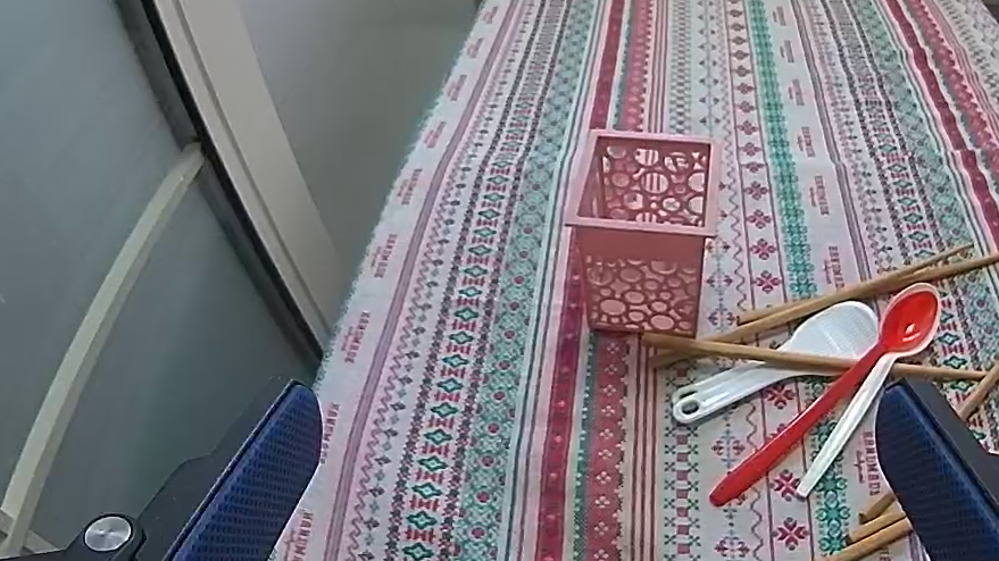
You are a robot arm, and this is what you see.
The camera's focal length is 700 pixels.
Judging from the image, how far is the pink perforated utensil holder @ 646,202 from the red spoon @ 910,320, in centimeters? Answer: 18.5 centimeters
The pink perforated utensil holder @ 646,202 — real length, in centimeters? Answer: Best guess, 12.0 centimeters.
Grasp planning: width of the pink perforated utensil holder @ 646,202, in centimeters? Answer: Probably around 7.2 centimeters.
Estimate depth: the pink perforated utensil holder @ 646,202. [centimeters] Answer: Roughly 44.1 centimeters from the viewpoint.
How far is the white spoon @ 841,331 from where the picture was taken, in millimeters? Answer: Maybe 409 millimeters.
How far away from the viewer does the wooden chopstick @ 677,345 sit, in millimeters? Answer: 404 millimeters.
